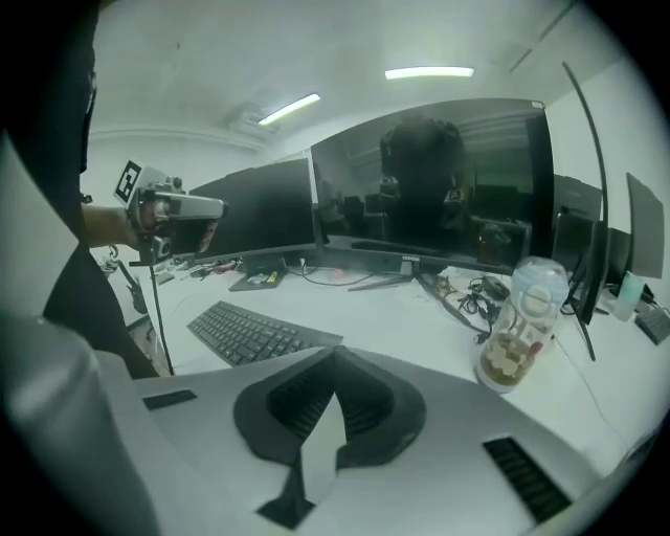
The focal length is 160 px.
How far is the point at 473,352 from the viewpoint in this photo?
0.681ft

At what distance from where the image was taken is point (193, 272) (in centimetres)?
81.0

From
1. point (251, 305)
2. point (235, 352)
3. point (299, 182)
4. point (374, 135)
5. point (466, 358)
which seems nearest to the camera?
point (466, 358)

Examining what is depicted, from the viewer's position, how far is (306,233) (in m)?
0.541

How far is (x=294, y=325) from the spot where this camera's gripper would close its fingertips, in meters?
0.231

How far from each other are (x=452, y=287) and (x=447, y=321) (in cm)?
15.1

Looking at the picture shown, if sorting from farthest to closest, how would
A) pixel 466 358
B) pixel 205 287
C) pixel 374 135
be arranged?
1. pixel 205 287
2. pixel 374 135
3. pixel 466 358

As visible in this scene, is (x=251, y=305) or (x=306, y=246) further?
(x=306, y=246)

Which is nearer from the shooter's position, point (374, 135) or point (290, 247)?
point (374, 135)

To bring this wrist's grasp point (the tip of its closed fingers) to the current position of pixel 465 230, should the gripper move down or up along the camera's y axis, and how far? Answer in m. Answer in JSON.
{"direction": "up", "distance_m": 0.135}

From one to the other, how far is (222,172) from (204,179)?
1.439 ft

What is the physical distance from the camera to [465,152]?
8.63 inches

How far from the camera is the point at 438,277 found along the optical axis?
0.456 m

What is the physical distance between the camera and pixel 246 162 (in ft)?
9.798

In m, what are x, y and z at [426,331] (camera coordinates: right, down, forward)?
(0.183, 0.127, 0.283)

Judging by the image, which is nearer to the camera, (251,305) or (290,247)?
(251,305)

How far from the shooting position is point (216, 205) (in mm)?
161

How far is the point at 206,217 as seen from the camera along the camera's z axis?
0.159m

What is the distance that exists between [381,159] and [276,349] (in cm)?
47.2

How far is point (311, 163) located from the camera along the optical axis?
0.500 meters

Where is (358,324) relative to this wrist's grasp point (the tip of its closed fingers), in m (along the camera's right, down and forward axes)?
(0.056, 0.069, 0.230)

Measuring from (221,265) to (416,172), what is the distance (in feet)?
3.644

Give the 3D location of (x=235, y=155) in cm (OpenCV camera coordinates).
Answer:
(-224.2, -251.6, 270.4)

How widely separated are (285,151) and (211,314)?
385.5cm

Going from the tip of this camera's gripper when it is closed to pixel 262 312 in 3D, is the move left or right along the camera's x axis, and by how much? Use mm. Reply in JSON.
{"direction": "left", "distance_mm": 202}

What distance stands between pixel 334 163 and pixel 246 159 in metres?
3.995

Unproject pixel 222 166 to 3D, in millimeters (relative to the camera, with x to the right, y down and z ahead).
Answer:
(-2350, -2108, 2515)
